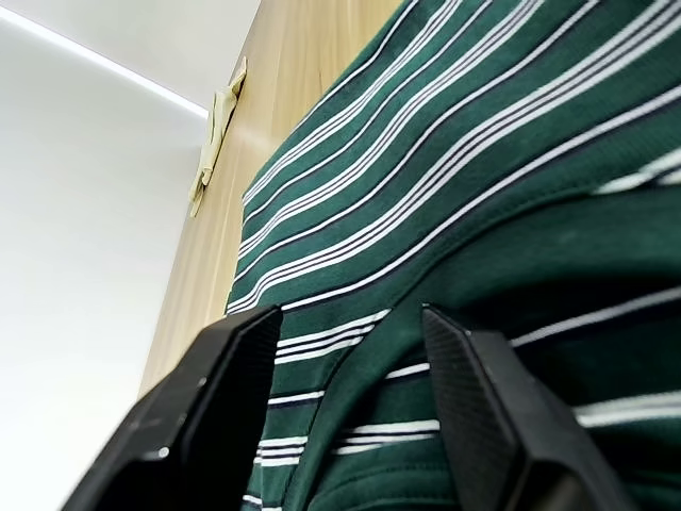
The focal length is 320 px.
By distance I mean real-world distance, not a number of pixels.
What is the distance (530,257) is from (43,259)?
2.486 feet

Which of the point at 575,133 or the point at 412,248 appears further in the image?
the point at 412,248

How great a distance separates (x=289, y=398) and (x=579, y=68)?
14.6cm

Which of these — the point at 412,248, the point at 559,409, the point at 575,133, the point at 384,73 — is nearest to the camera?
the point at 559,409

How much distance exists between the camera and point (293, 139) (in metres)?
0.231

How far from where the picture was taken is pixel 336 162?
177mm

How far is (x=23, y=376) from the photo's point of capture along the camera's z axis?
48.6cm

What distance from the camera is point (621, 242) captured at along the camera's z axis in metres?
0.067

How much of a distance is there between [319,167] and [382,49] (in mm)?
68

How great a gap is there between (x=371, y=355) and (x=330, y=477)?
4.4 centimetres

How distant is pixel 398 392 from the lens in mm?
98

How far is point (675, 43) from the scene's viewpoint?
0.068 m

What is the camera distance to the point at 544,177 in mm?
84

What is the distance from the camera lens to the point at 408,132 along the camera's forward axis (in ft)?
0.434

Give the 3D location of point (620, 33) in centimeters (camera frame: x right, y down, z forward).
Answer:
(6.8, -5.9, 7.7)

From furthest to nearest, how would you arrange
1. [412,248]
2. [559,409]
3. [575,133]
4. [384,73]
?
[384,73] > [412,248] > [575,133] > [559,409]

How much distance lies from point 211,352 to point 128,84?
1.078m

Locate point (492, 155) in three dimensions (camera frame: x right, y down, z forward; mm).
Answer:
(44, -36, 98)

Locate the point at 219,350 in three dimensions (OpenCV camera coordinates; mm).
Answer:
(-26, 16, 68)

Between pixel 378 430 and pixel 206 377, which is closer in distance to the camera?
pixel 206 377

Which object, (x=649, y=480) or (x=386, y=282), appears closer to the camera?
(x=649, y=480)

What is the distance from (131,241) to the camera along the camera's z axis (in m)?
0.684

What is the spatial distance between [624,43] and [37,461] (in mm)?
720
